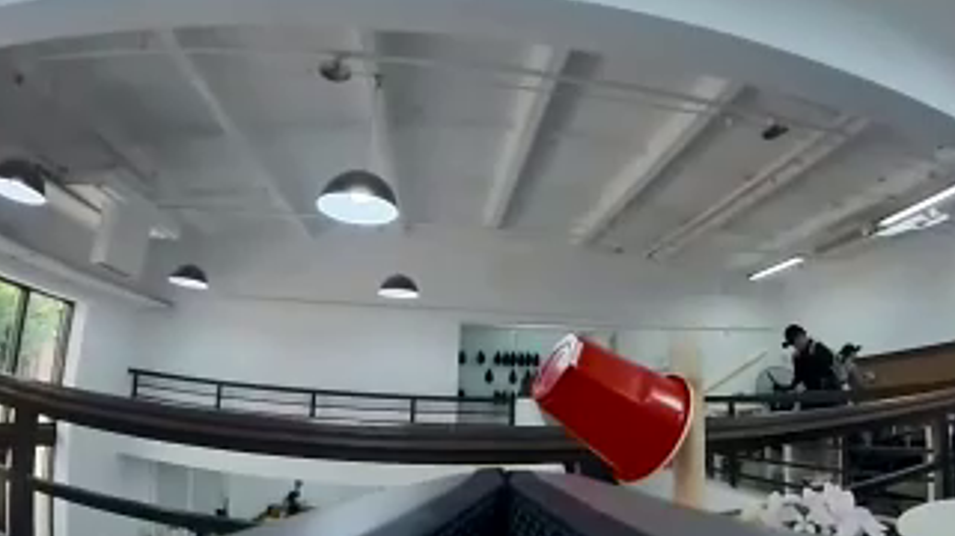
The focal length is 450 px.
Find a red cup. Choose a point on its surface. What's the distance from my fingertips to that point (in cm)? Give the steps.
Where the fingertips would meet: at (528, 463), depth ≈ 11.0 cm
Red cup: at (614, 403), depth ≈ 24.0 cm
Forward = object depth − fingertip depth = 24.0 − 11.0 = 13.0 cm
Right of the fingertips ≈ 5.7 cm
Down from the fingertips ≈ 2.8 cm
Distance = √(forward² + right² + down²) = √(13.0² + 5.7² + 2.8²) = 14.5 cm
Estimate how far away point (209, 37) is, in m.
2.818
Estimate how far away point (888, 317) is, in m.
4.909
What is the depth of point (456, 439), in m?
0.874
